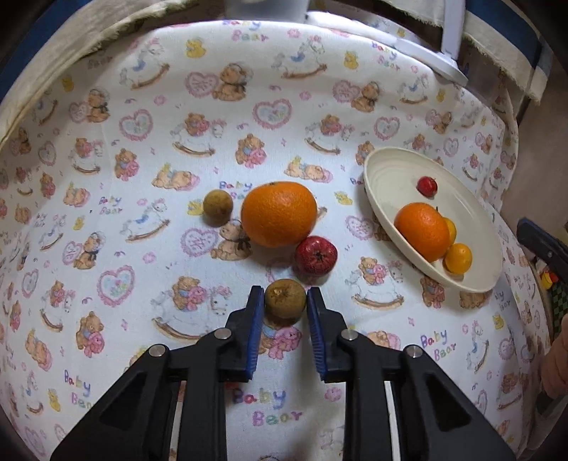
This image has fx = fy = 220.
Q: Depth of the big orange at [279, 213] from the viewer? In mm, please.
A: 125 mm.
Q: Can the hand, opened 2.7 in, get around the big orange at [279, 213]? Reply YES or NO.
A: YES.
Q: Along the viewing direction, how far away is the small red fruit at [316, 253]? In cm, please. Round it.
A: 13 cm.
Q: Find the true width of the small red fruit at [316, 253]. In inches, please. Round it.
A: 1 in.
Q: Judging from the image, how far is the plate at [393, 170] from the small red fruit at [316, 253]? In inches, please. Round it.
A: 6 in.
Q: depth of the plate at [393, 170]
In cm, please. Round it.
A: 22 cm.
